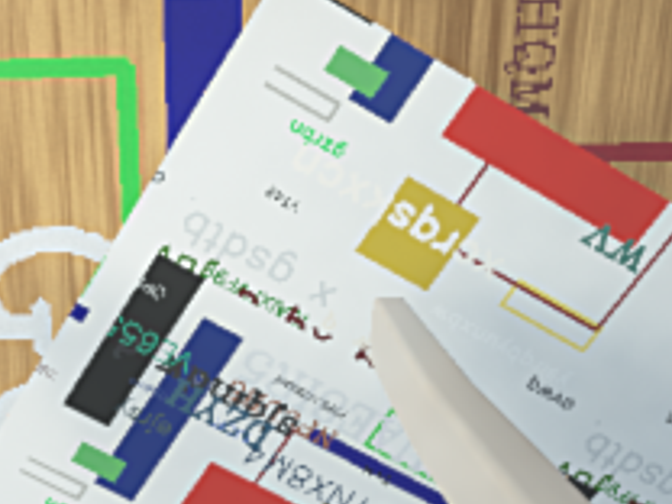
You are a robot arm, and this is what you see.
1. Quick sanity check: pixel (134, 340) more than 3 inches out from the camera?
yes
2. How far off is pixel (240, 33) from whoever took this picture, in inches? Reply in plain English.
The z-distance from the camera to pixel (240, 33) is 5.7 inches.
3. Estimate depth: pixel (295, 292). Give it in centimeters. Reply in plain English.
The depth of pixel (295, 292) is 16.7 centimeters.
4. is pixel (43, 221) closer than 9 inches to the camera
yes
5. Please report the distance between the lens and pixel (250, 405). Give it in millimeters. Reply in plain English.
Pixel (250, 405) lies at roughly 176 millimeters from the camera.
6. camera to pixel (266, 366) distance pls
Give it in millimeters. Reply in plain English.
Seen from the camera, pixel (266, 366) lies at a depth of 173 millimeters.
